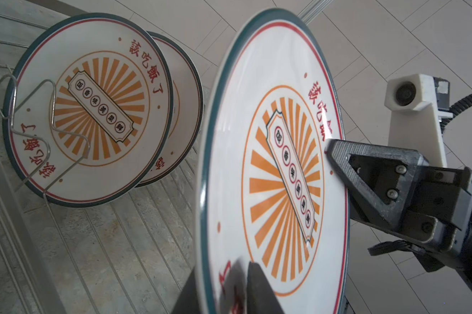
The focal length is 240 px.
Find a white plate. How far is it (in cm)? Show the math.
Pixel: (101, 58)
Endpoints: (65, 20), (118, 196)
Apparent size = √((118 - 65)² + (196 - 20)²) = 184 px
True size ≈ 17.8 cm
Depth = focal length × true size / apparent size = 240 × 17.8 / 184 = 23.2 cm
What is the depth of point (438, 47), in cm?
64.9
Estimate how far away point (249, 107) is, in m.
0.11
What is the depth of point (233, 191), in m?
0.10
